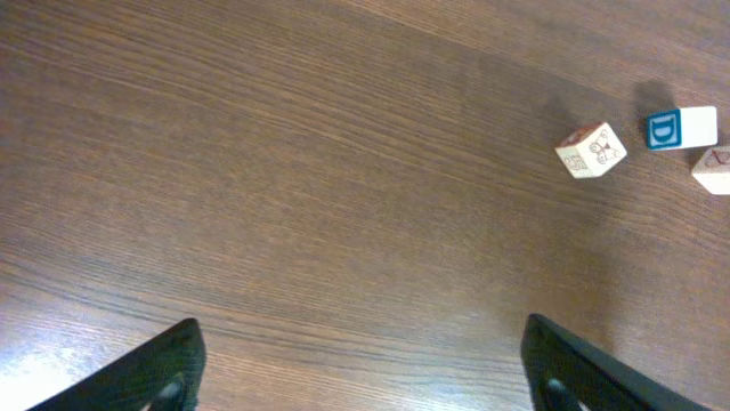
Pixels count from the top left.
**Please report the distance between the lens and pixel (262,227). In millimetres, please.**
280

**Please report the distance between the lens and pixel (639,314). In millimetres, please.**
320

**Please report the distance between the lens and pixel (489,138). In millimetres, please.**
299

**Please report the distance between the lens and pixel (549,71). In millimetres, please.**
303

